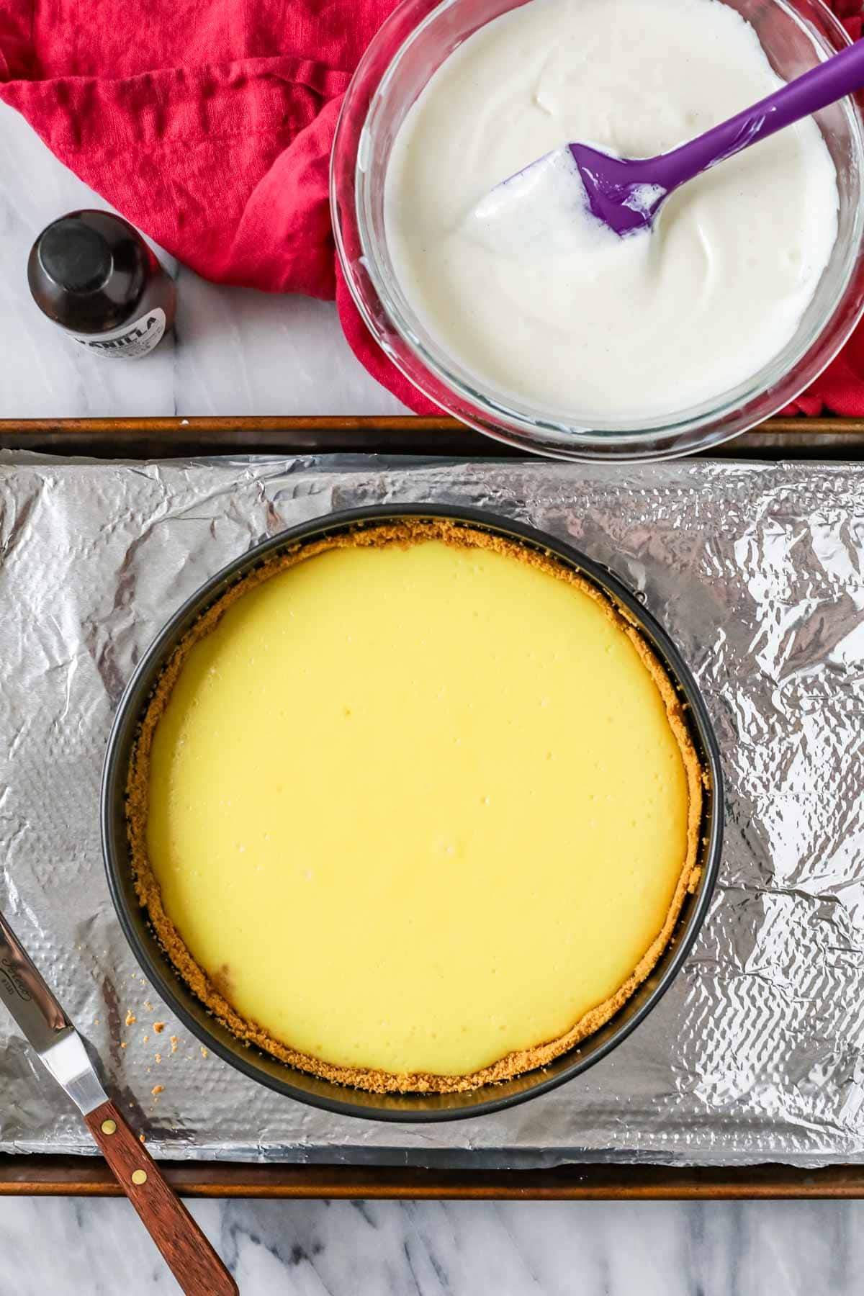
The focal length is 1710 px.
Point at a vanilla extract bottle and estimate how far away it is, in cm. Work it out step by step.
Pixel: (101, 284)
Edges: (47, 227), (158, 343)
Size in pixels = √((158 - 47)² + (343 - 227)²) = 161 px
Actual size ≈ 6.2 cm
Distance from the camera = focal length × actual size / size in pixels = 1710 × 6.2 / 161 = 65.9 cm
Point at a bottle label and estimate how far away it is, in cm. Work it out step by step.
Pixel: (129, 337)
Edges: (88, 349), (163, 327)
Size in pixels = √((163 - 88)² + (349 - 327)²) = 78 px
Actual size ≈ 3.1 cm
Distance from the camera = focal length × actual size / size in pixels = 1710 × 3.1 / 78 = 68.0 cm
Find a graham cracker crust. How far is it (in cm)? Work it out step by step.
Pixel: (219, 981)
Edges: (297, 1067), (515, 542)
Size in pixels = √((515 - 297)² + (1067 - 542)²) = 568 px
Actual size ≈ 21.8 cm
Distance from the camera = focal length × actual size / size in pixels = 1710 × 21.8 / 568 = 65.6 cm
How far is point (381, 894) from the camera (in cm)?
65.9
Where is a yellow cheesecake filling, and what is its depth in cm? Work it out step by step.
Pixel: (412, 806)
Edges: (129, 787), (696, 826)
Size in pixels = √((696 - 129)² + (826 - 787)²) = 568 px
Actual size ≈ 22.0 cm
Distance from the camera = focal length × actual size / size in pixels = 1710 × 22.0 / 568 = 66.2 cm
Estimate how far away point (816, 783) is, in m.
0.690
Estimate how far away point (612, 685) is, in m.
0.659
